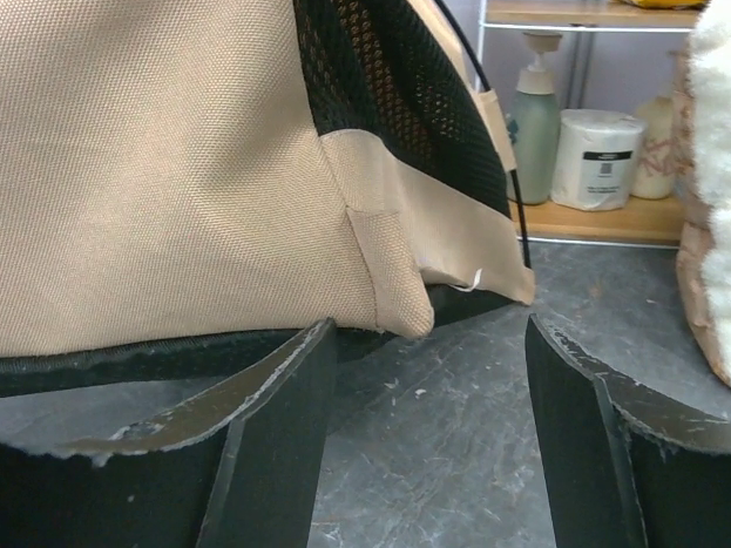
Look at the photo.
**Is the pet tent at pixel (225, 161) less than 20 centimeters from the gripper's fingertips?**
yes

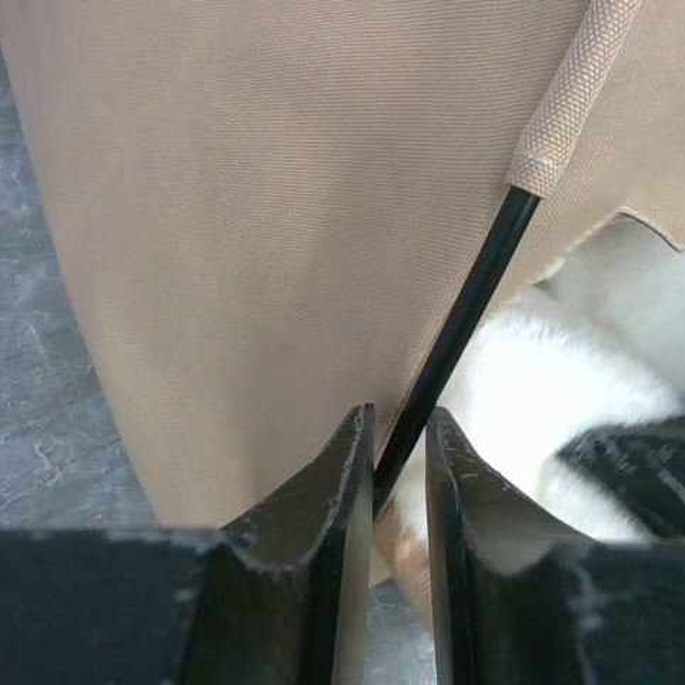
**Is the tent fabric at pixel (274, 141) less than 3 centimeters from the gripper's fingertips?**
no

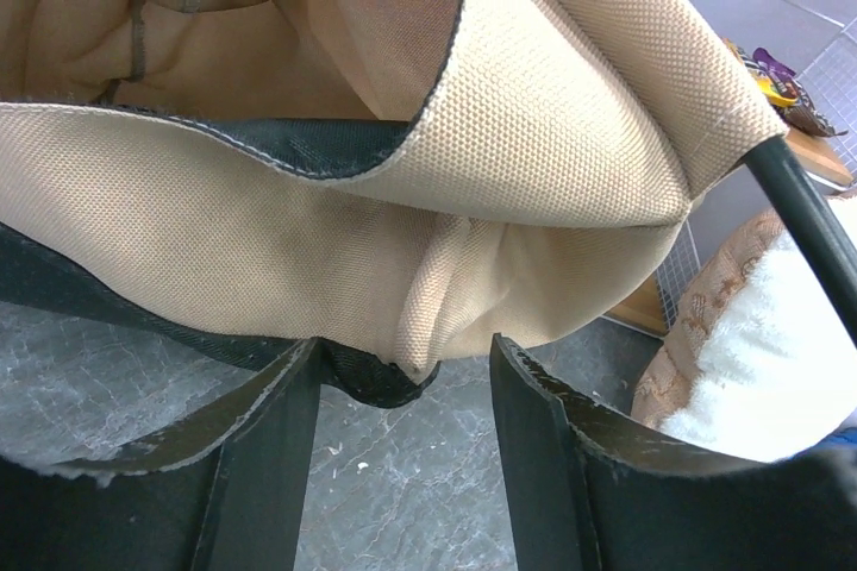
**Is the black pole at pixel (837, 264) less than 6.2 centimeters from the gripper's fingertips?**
no

